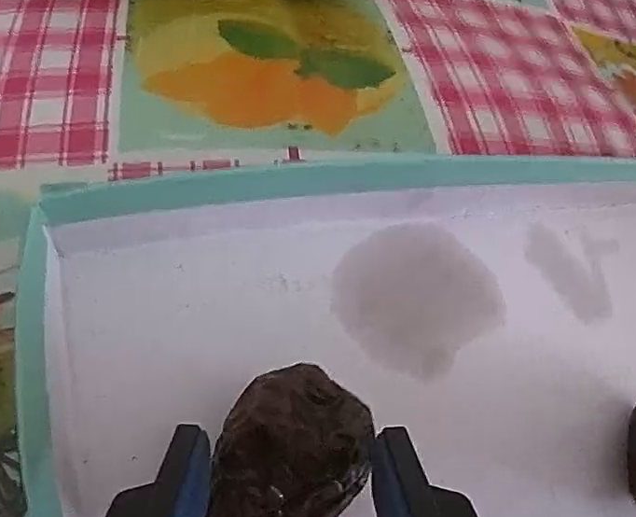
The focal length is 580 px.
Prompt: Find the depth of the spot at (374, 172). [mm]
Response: roughly 162 millimeters

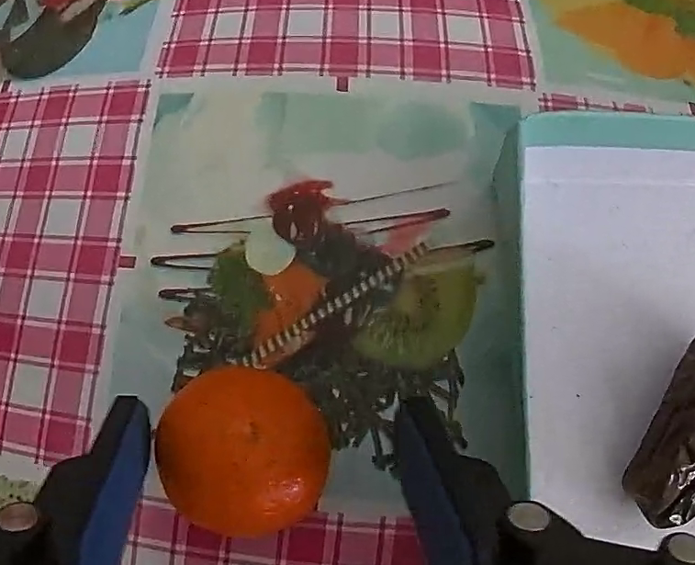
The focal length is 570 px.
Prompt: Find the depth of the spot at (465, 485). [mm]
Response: roughly 89 millimeters

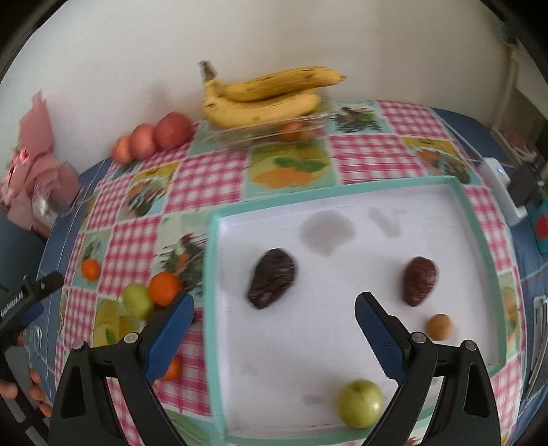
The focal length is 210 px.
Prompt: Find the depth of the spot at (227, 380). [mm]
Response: roughly 156 millimeters

